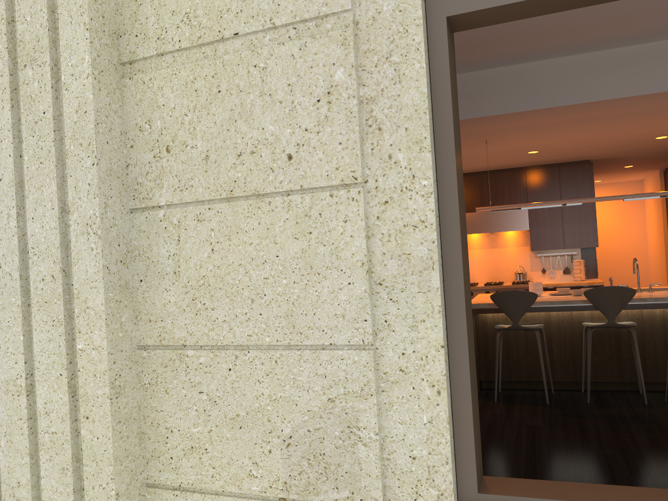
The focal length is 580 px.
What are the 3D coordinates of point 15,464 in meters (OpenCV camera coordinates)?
(-1.27, 0.85, 2.31)

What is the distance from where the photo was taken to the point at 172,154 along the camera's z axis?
7.18 ft

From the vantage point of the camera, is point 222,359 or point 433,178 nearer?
point 433,178

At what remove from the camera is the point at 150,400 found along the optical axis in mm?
2238

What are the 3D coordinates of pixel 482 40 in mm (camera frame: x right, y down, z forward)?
(1111, -1576, 4332)

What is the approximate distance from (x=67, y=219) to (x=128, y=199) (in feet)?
0.79

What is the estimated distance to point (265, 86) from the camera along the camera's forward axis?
80.1 inches

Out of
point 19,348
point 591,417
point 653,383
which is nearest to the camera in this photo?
point 19,348

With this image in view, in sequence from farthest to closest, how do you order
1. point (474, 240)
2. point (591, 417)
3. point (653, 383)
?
point (474, 240) > point (653, 383) > point (591, 417)

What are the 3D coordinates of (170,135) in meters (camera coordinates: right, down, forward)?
(-0.62, -0.44, 2.19)

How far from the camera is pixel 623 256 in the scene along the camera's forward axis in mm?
11328

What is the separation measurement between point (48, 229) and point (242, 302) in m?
0.83

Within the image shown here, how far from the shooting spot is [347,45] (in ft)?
6.30

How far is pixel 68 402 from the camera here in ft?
7.20

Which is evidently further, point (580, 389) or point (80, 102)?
point (580, 389)

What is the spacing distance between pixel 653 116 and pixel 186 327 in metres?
5.12

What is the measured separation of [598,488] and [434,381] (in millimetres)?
613

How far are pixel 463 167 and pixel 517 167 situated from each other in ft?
3.02

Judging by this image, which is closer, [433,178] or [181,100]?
[433,178]

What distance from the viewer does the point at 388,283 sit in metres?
1.90

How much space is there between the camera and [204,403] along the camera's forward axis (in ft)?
7.03

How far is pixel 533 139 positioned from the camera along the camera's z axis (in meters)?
6.30

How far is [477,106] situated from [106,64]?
3.61 meters
